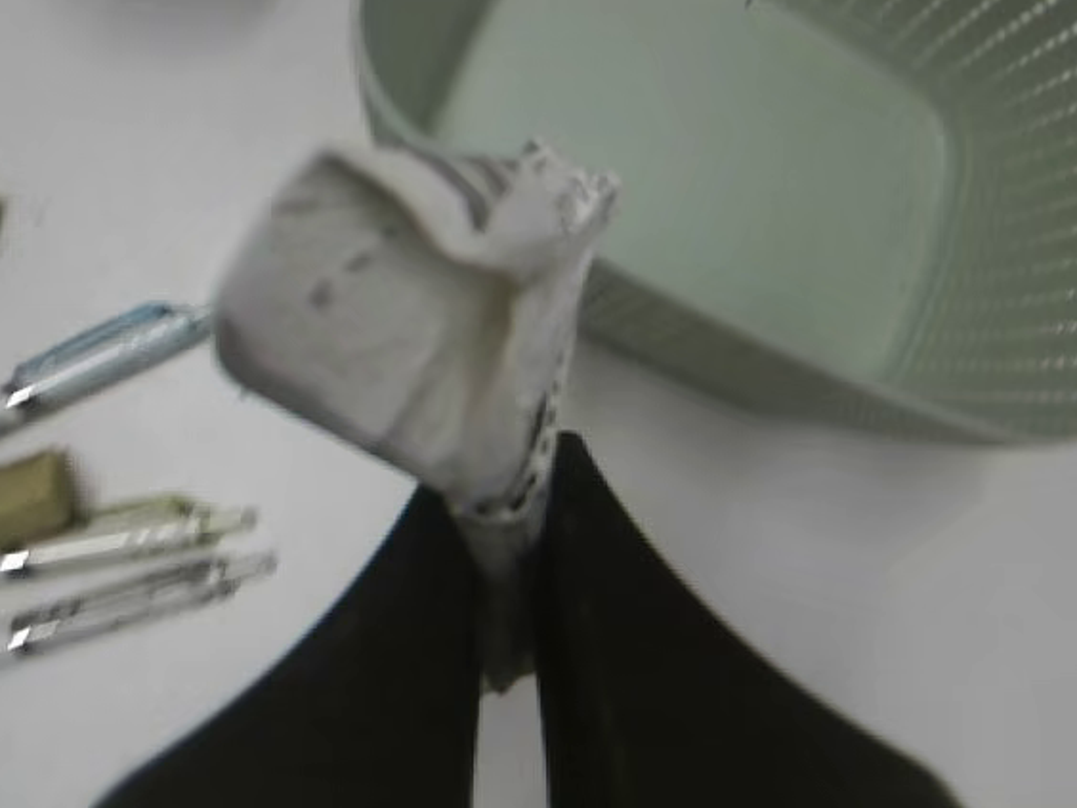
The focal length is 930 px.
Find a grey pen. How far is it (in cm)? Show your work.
Pixel: (147, 335)
Endpoints: (38, 355), (62, 405)
Apparent span = √((62 - 38)² + (405 - 355)²) = 55 px
Physical span ≈ 1.5 cm
Depth = focal length × physical span / apparent span = 930 × 1.5 / 55 = 25.4 cm
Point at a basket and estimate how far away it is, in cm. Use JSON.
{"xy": [852, 96], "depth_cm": 31.8}
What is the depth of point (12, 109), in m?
0.272
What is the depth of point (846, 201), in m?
0.312
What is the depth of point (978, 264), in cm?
28.9
